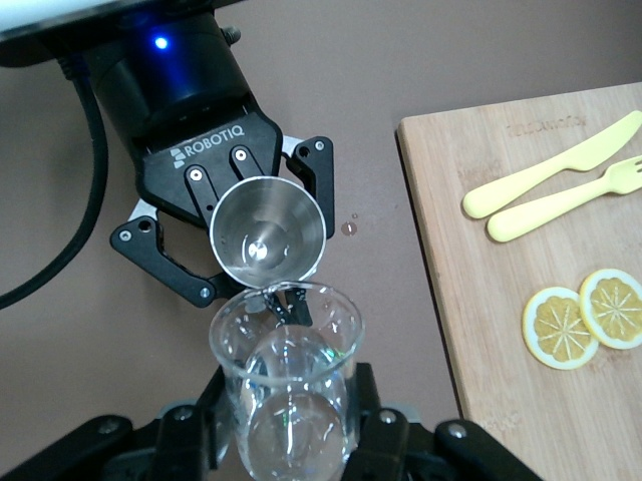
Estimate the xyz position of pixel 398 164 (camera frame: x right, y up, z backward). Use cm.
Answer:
(6.1, 6.3, -31.6)

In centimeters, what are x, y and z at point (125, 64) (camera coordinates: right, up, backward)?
(-8.6, 7.8, -16.8)

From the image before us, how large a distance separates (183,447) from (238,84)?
0.514 ft

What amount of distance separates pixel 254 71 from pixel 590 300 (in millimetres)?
317

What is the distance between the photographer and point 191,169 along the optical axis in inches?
7.32

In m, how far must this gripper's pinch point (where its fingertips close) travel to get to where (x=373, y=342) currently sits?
0.138

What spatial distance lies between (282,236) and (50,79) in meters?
0.279

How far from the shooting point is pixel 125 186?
0.990ft

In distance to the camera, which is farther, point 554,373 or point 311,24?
point 311,24

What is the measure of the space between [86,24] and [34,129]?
0.818 ft

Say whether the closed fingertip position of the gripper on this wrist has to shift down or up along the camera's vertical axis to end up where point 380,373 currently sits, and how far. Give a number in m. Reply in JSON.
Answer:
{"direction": "down", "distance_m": 0.038}

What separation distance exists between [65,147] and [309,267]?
261 mm

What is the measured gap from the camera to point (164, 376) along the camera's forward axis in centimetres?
28.0

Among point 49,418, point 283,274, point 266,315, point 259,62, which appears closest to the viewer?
point 266,315

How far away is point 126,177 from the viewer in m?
0.303

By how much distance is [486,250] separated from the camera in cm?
29.0

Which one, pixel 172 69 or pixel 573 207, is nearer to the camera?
pixel 172 69

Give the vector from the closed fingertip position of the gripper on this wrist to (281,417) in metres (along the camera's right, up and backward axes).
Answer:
(-0.003, 0.003, 0.039)

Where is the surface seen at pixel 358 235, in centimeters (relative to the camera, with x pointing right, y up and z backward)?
(2.7, 0.5, -30.5)

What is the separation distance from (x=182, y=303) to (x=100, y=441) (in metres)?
0.193

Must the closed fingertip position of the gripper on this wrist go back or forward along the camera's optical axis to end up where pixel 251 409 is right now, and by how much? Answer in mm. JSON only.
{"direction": "back", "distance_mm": 38}

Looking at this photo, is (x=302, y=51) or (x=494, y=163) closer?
(x=494, y=163)

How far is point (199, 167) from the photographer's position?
187mm

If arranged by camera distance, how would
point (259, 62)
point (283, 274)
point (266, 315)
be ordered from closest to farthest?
point (266, 315), point (283, 274), point (259, 62)

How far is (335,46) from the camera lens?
0.331 metres

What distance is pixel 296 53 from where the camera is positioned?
32.8 centimetres

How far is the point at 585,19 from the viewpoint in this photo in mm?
348
